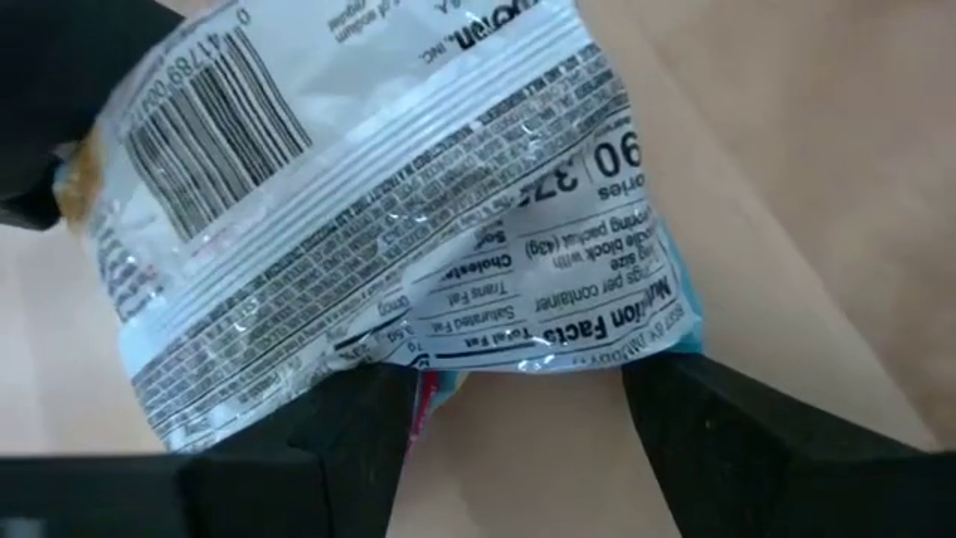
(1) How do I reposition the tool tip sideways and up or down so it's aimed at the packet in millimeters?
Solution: 29 mm to the left and 40 mm up, then it's aligned.
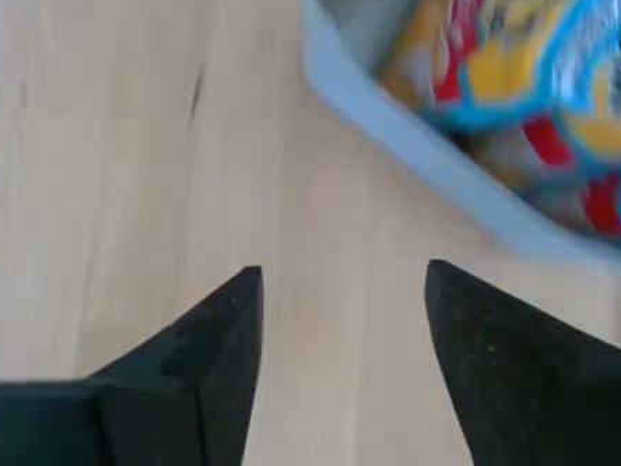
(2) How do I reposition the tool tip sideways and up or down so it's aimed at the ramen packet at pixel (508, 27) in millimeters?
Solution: 71 mm to the right and 62 mm up, then it's aligned.
